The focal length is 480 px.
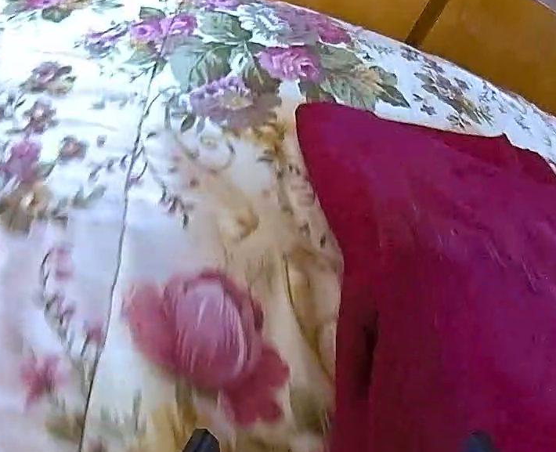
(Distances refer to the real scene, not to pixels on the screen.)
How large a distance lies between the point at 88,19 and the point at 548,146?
1.436ft

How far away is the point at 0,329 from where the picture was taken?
5.92 inches

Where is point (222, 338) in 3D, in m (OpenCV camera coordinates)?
(-0.021, 0.042, 0.180)

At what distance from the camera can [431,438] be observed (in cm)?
14.9

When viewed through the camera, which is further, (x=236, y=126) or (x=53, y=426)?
(x=236, y=126)

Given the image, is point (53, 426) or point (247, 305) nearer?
point (53, 426)

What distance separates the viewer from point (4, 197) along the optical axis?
0.641ft

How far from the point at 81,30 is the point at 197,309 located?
24.9cm

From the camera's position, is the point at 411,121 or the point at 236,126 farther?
the point at 411,121

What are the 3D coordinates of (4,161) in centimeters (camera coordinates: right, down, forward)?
(-13.5, -3.7, 21.1)

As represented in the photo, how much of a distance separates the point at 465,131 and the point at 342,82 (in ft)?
0.360

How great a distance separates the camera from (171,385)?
158mm

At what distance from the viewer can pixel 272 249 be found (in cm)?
22.4

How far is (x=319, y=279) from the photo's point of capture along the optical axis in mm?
220

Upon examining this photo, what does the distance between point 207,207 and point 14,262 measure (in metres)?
0.094

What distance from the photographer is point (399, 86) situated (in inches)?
15.51

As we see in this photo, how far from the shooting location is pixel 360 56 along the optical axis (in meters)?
0.407

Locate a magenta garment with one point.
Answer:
(540, 330)
